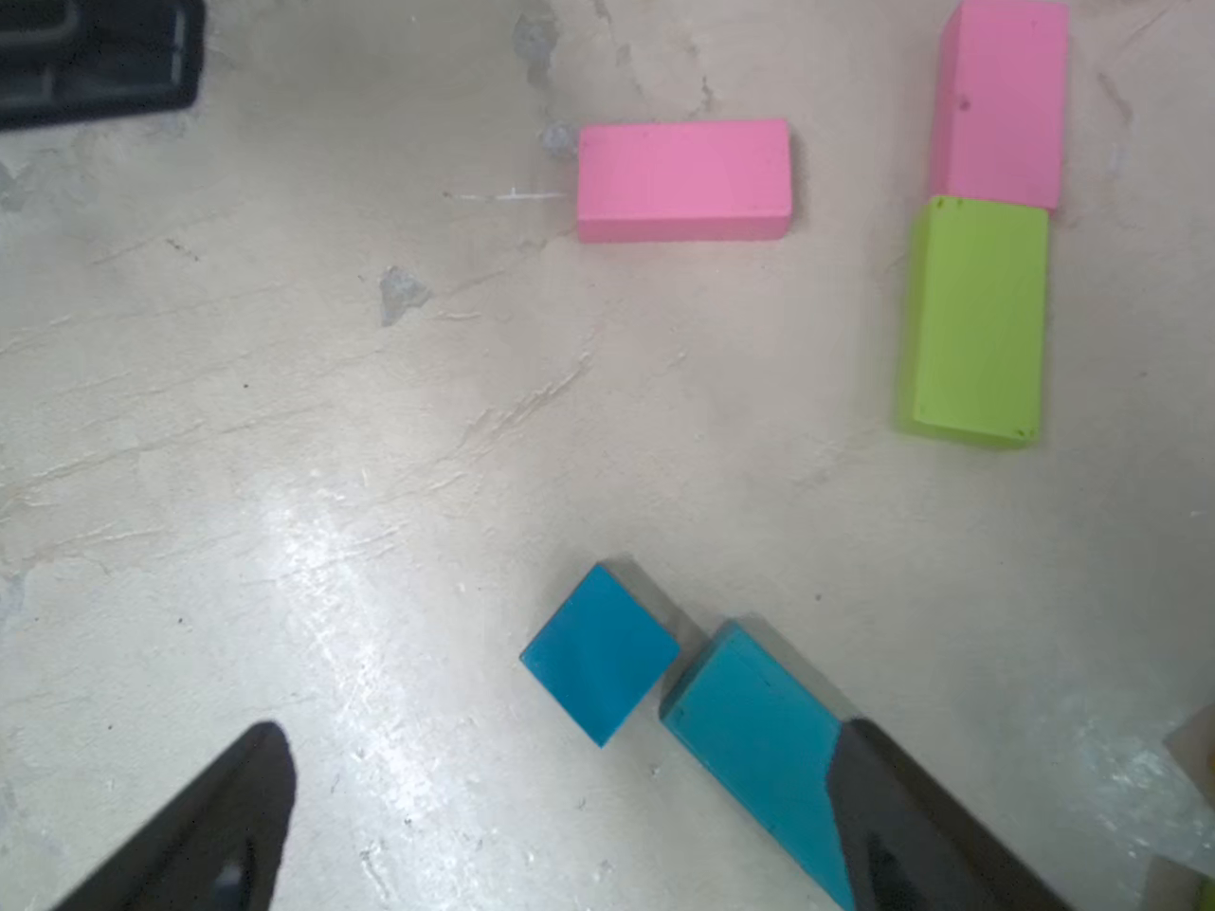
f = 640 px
Prompt: I'm curious how long the long rectangular building block at (972, 352) is. I need it in centimeters. No need to be exact. Just the number.
Response: 6

Prompt: Give the depth of the pink rectangular block at (695, 178) relative to the camera. I need it in centimeters. No need to be exact. Just the number.
Response: 18

Prompt: Checking: how far is the small teal block at (752, 723) from my camera right now, in centimeters? No need to be exact. Just the number.
Response: 16

Prompt: Report the depth value at the long rectangular building block at (972, 352). I need it in centimeters. No need to be exact. Just the number.
Response: 17

Prompt: Tell me how long the pink rectangular block at (695, 178) is, end to end. I need it in centimeters. No need to be exact. Just the number.
Response: 6

